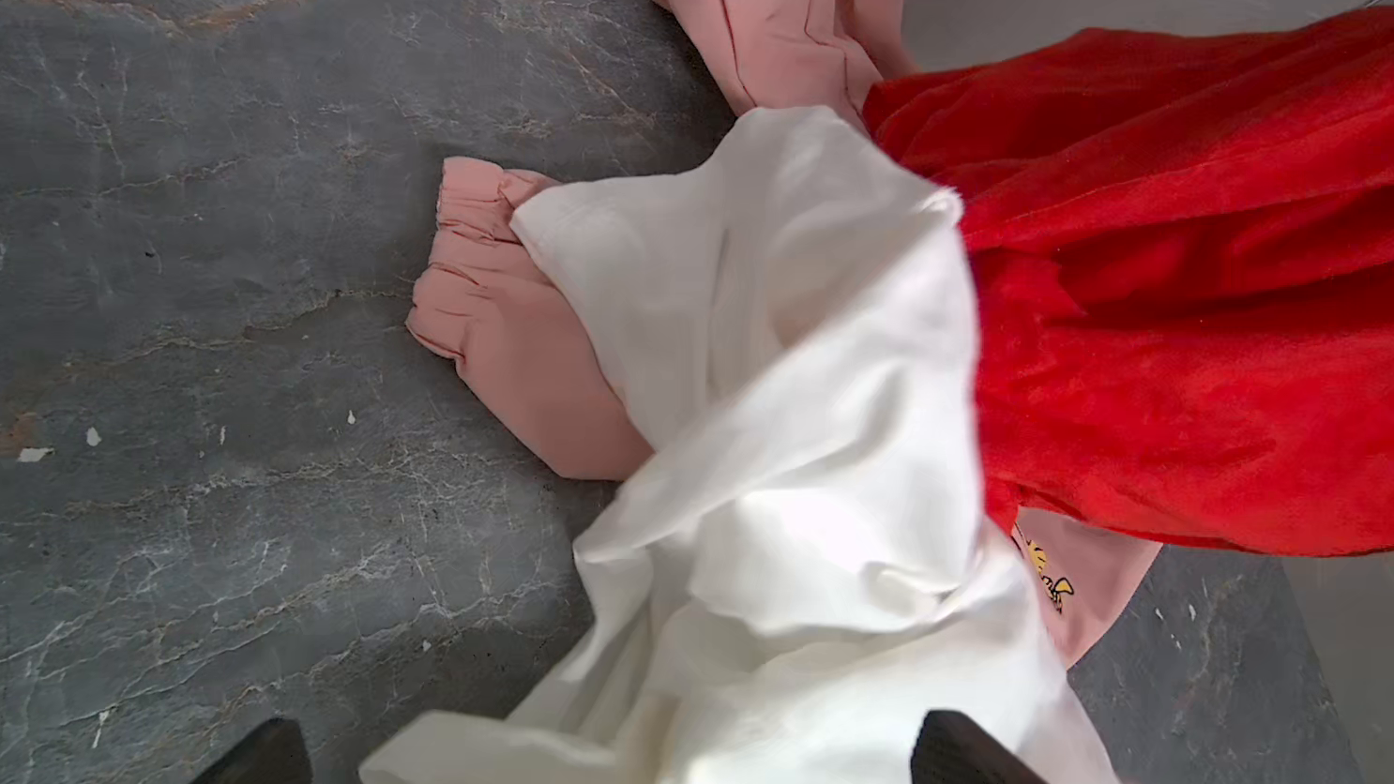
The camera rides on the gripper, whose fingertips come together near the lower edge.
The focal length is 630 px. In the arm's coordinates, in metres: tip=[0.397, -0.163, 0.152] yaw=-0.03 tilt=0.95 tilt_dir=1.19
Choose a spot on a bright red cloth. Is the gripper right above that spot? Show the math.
Bright red cloth: pixel (1237, 226)
Where the gripper would land: (432, 733)
Error right in the image ≈ 0.209 m
Error up in the image ≈ 0.139 m
Image right, in the arm's axes = (cos(yaw), sin(yaw)) = (cos(-0.03), sin(-0.03)) = (1.000, -0.030)
Image up, in the arm's axes = (-sin(yaw), cos(yaw)) = (0.030, 1.000)
Move = error right × image right + error up × image up = 0.209 × (1.000, -0.030) + 0.139 × (0.030, 1.000) = (0.213, 0.133) m
New position = tip + move = (0.397, -0.163) + (0.213, 0.133) = (0.610, -0.030) m
Distance to move = √(0.213² + 0.133²) = 0.251 m
Lined up (within 0.02 m)? 0.251 ≥ 0.02, so no
